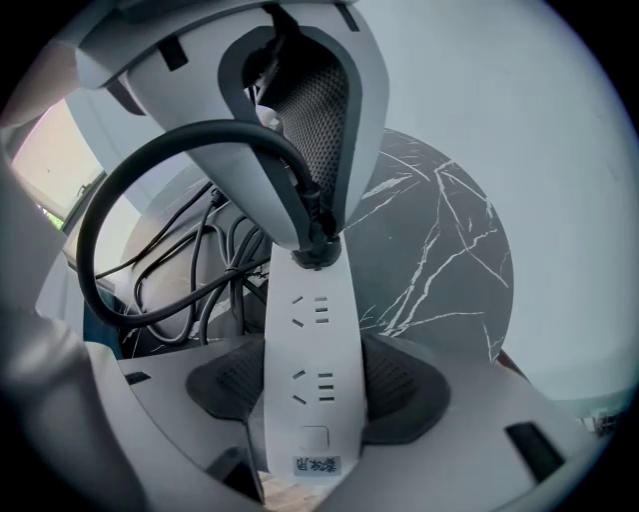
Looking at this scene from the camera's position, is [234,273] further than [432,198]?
No

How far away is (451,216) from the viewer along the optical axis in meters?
0.17

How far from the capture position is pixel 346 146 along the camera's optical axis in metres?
0.06

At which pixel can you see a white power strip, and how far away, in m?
(312, 340), 0.083 m

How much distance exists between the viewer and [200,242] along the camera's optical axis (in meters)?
0.16

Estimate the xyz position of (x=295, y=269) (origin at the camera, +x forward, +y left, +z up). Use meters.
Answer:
(0.104, 0.016, -0.007)

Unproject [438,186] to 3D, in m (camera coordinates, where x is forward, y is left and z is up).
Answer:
(0.203, -0.206, 0.124)

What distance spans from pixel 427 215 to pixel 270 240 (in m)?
0.20

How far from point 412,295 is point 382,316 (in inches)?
1.38

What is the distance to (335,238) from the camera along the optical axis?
0.09m

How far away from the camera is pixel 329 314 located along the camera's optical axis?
0.297 feet

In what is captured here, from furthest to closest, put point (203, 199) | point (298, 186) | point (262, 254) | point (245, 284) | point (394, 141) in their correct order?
point (394, 141), point (203, 199), point (262, 254), point (245, 284), point (298, 186)

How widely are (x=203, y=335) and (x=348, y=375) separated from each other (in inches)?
4.59

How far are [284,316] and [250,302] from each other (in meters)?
0.05

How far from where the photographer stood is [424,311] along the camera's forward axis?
0.364 ft

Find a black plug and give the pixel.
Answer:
[314, 246]

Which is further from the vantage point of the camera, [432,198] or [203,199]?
[203,199]

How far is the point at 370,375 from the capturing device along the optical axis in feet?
0.22

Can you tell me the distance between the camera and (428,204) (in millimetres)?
179
